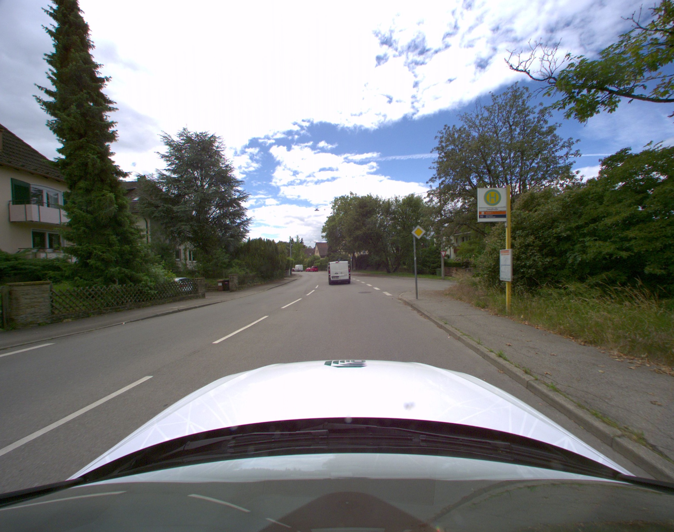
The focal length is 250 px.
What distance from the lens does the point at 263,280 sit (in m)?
24.9

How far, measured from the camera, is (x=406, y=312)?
8.09m

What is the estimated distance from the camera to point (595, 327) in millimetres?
4451

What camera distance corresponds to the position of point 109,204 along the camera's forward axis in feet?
34.9

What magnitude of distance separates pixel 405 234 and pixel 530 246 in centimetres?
2719

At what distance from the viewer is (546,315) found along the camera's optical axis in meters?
5.40

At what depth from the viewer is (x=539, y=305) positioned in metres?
5.84

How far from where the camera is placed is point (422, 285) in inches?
781

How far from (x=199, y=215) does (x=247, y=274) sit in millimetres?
6682

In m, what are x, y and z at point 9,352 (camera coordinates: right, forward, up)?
(-7.43, 5.64, -1.94)

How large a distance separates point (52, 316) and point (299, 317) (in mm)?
8182

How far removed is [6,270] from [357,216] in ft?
102

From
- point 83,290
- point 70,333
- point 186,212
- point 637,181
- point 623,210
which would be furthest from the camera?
point 186,212

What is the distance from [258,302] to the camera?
39.6 ft

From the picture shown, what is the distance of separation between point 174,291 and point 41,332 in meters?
5.84

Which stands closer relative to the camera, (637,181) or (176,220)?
(637,181)

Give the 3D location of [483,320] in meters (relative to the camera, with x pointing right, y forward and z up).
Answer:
(3.48, 6.21, -1.35)

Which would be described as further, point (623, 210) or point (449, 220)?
point (449, 220)

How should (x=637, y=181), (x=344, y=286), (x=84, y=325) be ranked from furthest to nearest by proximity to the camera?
(x=344, y=286)
(x=84, y=325)
(x=637, y=181)

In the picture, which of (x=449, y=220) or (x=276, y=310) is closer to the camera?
(x=276, y=310)

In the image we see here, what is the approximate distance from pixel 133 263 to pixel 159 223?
60.9 ft

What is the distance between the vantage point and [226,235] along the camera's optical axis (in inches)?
1013

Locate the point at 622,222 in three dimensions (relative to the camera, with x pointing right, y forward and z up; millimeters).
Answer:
(6252, 5622, 928)
